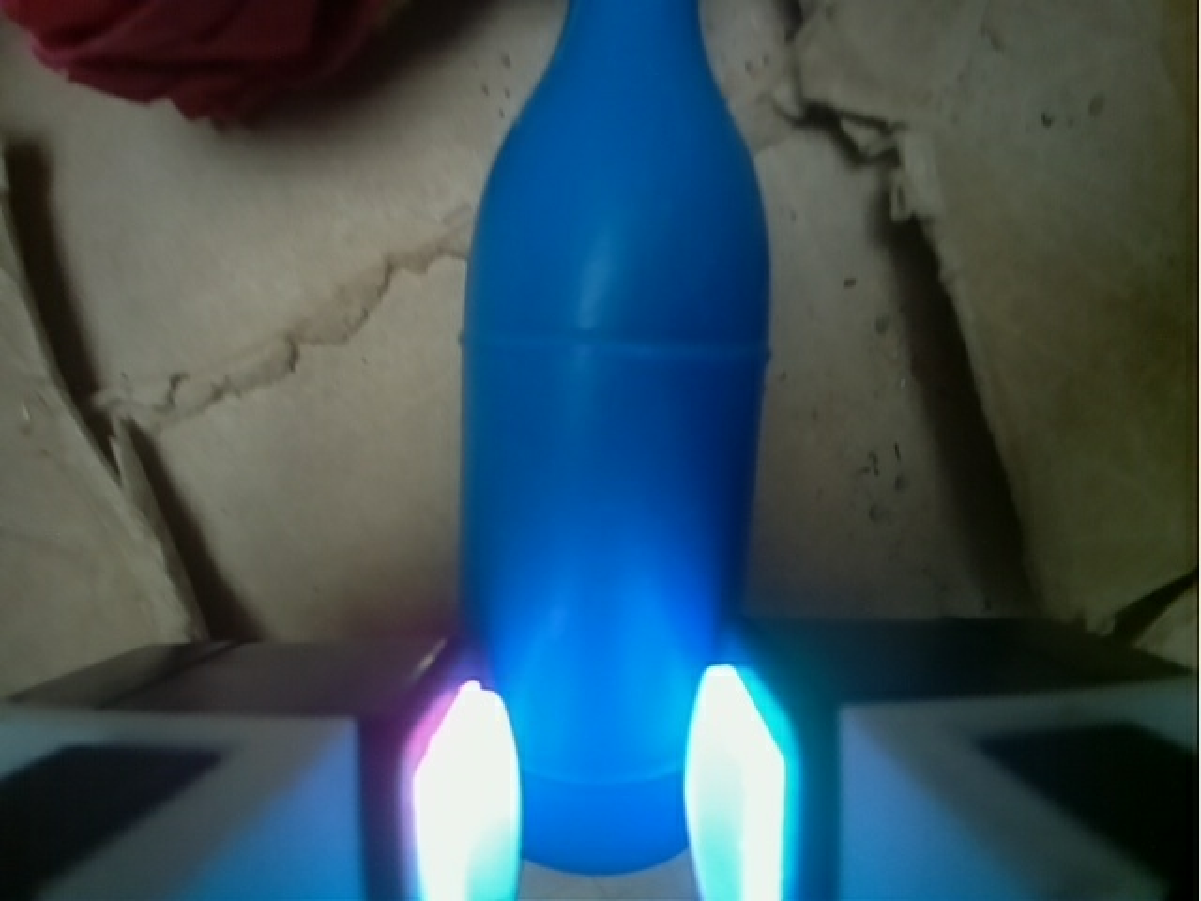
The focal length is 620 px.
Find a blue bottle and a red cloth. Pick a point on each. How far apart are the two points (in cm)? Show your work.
Blue bottle: at (614, 320), depth: about 6.1 cm
Red cloth: at (218, 57), depth: about 6.6 cm
Gap across the image: about 5.5 cm
Depth gap = 6.6 - 6.1 = 0.5 cm
Total distance = sqrt(gap across the image^2 + depth gap^2) = sqrt(5.5^2 + 0.5^2) = 5.5 cm
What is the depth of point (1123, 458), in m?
0.078
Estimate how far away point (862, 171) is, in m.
0.079
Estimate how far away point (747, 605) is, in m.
0.085
